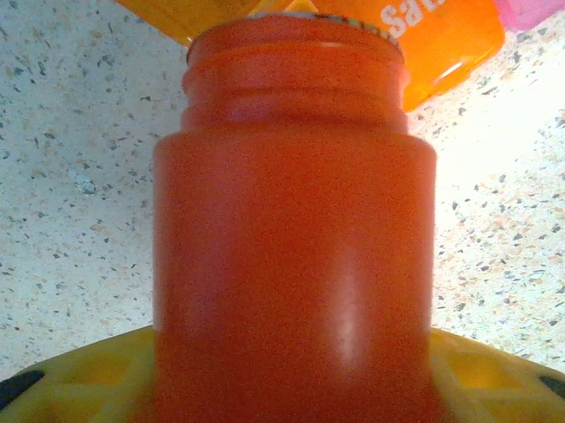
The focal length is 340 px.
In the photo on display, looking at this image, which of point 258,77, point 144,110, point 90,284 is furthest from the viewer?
point 90,284

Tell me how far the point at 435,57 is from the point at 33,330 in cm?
20.4

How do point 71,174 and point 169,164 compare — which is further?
point 71,174

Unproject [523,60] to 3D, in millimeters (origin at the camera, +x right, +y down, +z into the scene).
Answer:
(69, -43, 97)

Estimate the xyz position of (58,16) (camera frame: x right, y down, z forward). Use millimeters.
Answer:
(-66, -58, 100)

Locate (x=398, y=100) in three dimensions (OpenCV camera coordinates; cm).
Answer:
(2.1, -2.1, 6.3)

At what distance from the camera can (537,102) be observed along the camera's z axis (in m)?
0.102

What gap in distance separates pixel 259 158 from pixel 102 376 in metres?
0.054

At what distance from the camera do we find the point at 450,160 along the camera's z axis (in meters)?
0.112

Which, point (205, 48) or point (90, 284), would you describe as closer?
point (205, 48)

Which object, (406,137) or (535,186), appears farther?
(535,186)

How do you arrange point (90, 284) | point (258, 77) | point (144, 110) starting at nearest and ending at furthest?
point (258, 77), point (144, 110), point (90, 284)

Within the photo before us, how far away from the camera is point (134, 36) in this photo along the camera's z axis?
0.333 ft

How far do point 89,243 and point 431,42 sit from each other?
139 millimetres

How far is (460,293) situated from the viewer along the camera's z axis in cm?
13.8

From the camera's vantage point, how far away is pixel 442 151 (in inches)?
4.38

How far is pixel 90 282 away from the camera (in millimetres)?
150

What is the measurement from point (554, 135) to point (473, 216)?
3.4 centimetres

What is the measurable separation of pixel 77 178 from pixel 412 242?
0.121 meters

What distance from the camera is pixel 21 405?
0.053 meters

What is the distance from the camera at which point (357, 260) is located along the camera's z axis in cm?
5.1

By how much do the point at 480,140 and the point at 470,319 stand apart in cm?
7.9

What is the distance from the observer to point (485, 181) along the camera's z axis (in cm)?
11.5
